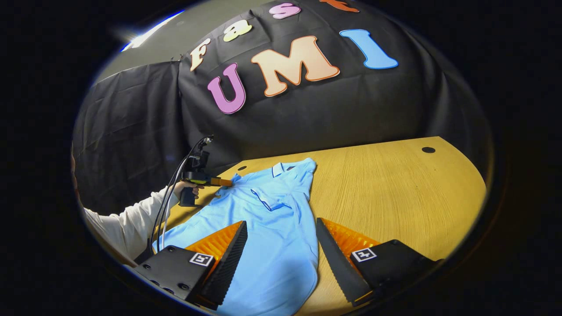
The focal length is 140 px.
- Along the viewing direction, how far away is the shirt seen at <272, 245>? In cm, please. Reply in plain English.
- The camera is 21.0 cm from the shirt seen at <272, 245>.
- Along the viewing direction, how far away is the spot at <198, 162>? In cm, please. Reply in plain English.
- The camera is 37.3 cm from the spot at <198, 162>.
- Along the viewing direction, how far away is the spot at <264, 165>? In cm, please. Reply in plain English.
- The camera is 64.9 cm from the spot at <264, 165>.
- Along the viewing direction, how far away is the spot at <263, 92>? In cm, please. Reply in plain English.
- The camera is 58.9 cm from the spot at <263, 92>.
